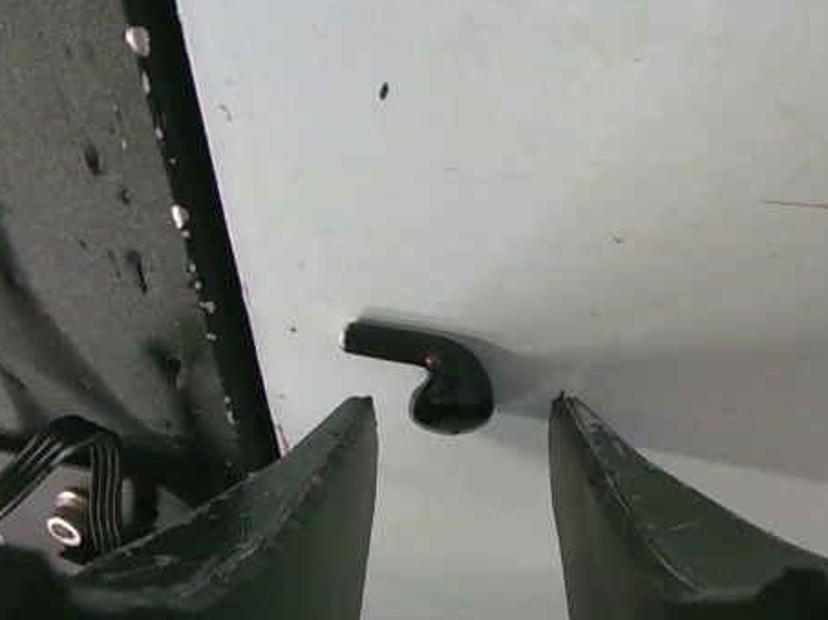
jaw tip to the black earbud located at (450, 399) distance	0.4 centimeters.
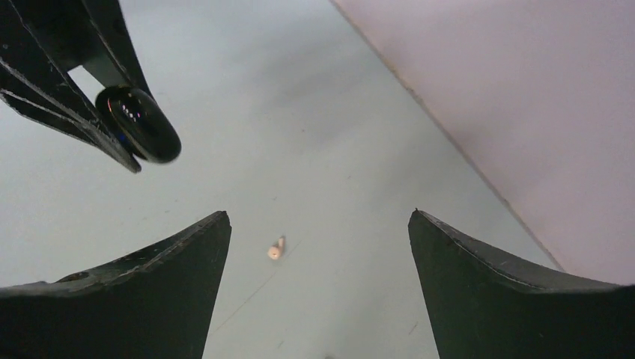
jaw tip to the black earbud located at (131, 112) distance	12.4 centimeters.
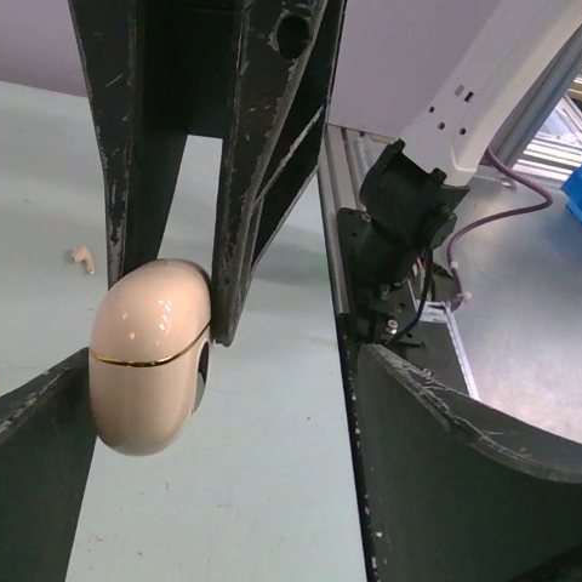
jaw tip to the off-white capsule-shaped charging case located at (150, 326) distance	4.2 centimeters.
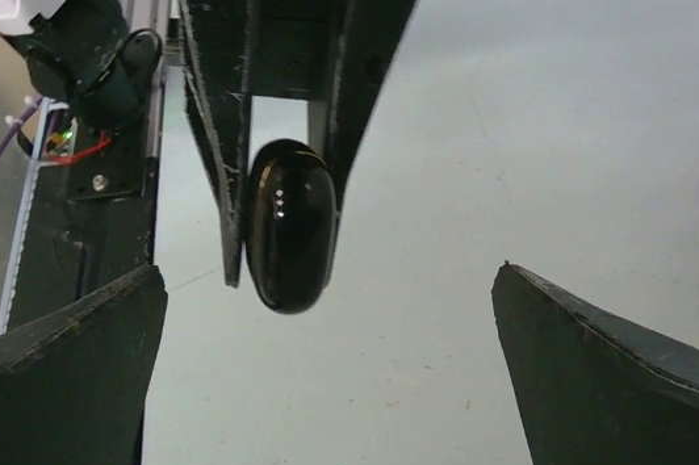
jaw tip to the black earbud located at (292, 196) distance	2.8 centimeters.
